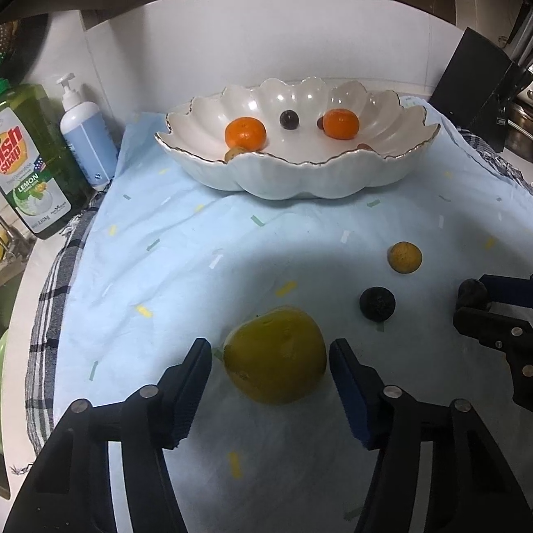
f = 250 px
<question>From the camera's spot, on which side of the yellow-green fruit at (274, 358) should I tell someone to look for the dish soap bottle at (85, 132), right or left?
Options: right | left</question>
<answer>left</answer>
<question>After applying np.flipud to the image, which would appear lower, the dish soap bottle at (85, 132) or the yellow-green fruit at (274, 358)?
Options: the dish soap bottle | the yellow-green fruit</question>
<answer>the dish soap bottle</answer>
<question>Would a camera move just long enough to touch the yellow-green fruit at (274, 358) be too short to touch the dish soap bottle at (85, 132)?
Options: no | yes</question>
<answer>yes</answer>
